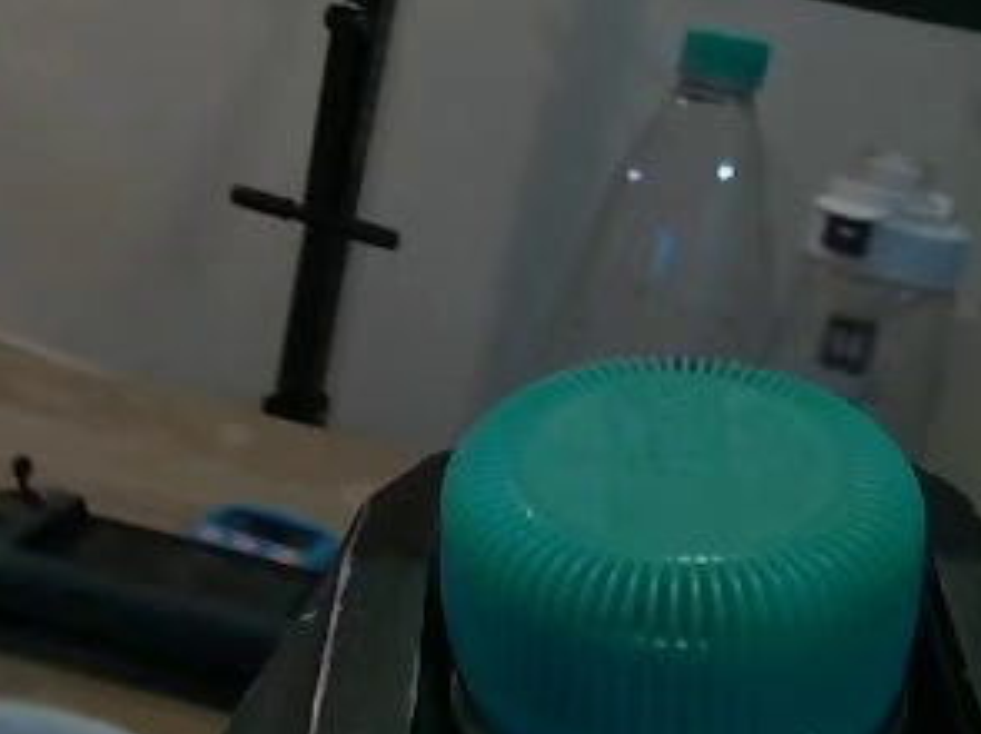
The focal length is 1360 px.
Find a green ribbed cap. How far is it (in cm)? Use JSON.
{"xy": [679, 538], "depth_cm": 7.1}
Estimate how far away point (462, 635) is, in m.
0.073
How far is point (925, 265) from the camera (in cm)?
48.7
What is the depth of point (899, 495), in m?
0.076
